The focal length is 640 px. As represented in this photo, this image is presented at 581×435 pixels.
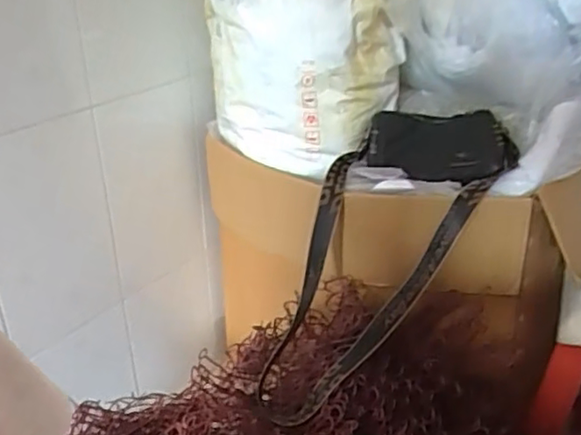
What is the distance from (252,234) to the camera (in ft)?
4.366

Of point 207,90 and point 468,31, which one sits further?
point 207,90

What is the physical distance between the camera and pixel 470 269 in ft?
3.336

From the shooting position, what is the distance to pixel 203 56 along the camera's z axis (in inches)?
48.86

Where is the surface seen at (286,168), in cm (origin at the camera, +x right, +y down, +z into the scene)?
(-0.9, -9.0, 117.7)

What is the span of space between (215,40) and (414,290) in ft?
1.866

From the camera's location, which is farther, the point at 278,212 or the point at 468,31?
the point at 278,212

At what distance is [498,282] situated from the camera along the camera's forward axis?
1.042 meters

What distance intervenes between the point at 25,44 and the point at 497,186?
783 millimetres

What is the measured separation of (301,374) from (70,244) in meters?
0.520

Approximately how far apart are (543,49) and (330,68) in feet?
1.332

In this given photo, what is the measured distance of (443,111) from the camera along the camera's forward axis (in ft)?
3.975

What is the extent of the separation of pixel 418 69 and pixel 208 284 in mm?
625

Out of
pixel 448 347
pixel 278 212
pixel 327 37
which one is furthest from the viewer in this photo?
pixel 278 212

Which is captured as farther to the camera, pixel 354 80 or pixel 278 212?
pixel 278 212

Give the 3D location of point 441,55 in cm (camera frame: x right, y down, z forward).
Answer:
(25.5, -27.5, 110.4)

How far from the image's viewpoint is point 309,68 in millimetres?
1051

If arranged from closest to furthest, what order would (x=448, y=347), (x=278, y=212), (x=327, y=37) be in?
(x=327, y=37)
(x=448, y=347)
(x=278, y=212)

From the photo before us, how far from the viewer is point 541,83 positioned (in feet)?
3.585

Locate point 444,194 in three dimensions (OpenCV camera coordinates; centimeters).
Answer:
(24.8, -3.6, 103.6)

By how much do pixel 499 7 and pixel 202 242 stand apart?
2.466 feet

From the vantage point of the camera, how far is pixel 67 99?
114.2 centimetres

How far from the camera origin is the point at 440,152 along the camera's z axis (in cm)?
110.0
